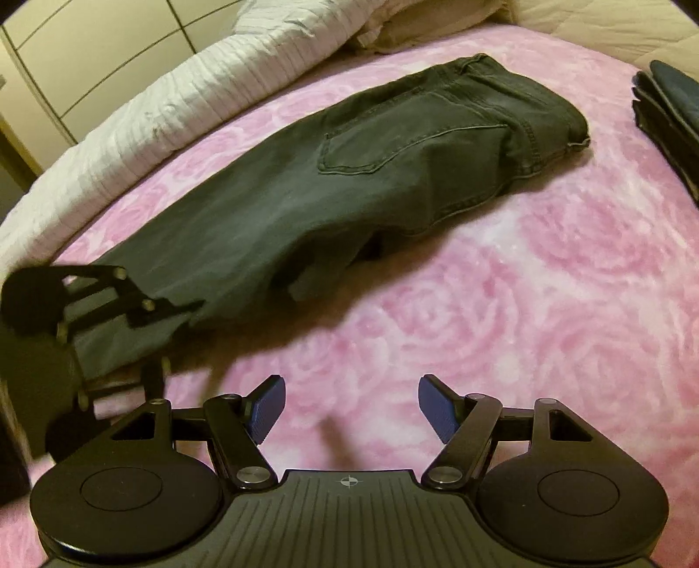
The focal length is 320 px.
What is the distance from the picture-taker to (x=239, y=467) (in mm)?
61

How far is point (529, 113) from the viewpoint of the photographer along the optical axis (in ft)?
0.744

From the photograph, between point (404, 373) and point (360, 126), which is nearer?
point (404, 373)

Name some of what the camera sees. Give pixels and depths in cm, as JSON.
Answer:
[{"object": "pink rose-patterned blanket", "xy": [546, 306], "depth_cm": 17.6}, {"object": "white quilt", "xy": [175, 101], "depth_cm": 43.3}]

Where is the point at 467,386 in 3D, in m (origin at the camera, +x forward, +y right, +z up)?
(0.169, 0.075, -0.046)

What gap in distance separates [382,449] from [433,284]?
0.357ft

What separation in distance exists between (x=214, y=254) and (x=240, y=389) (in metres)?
0.127

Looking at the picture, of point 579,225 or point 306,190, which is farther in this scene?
point 306,190

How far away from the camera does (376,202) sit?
205mm

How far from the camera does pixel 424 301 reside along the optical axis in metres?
0.205

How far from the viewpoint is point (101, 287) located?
181 mm

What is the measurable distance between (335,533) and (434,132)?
0.273m

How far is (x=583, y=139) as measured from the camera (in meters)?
0.216

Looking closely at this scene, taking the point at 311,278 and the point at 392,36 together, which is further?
the point at 392,36

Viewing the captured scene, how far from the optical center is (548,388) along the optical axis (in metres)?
0.152

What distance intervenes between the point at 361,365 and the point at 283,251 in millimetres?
85

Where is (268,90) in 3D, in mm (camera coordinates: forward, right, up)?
(478, -115, 376)

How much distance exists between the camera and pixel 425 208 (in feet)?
0.707
